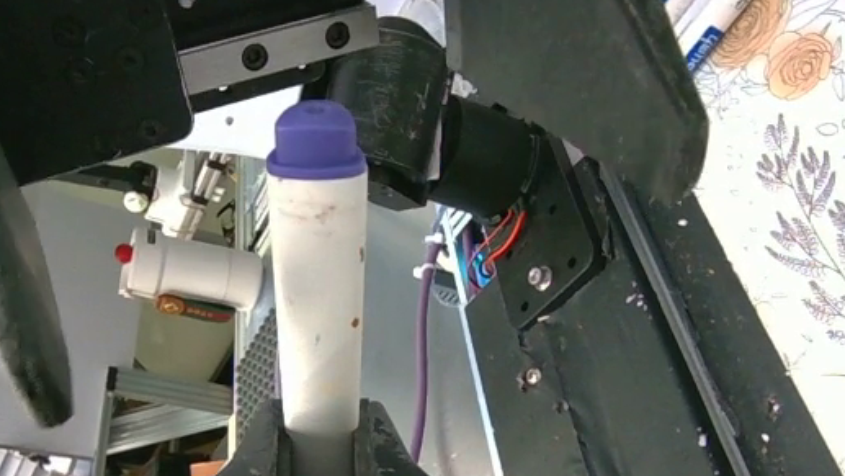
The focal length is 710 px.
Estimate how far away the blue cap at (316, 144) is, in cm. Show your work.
Physical span ≈ 1.0 cm
Edges: (316, 100), (316, 179)
Span in pixels = 179 - 100 = 79 px
Distance from the camera = focal length × physical span / span in pixels = 710 × 1.0 / 79 = 9.0 cm
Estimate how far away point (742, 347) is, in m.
0.287
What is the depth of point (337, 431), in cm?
11.9
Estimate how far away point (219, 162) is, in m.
1.291
